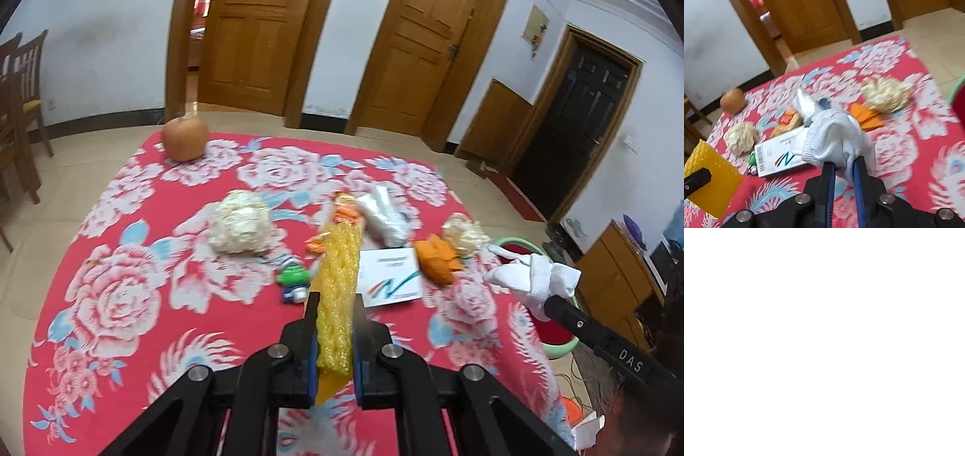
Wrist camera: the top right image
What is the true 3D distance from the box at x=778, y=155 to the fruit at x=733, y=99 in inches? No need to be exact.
11 inches

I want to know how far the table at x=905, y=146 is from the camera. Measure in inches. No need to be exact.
8 inches

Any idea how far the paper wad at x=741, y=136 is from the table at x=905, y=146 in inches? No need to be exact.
11 inches

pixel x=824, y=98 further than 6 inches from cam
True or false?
true

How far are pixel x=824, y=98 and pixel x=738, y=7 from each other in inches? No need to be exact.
70 inches

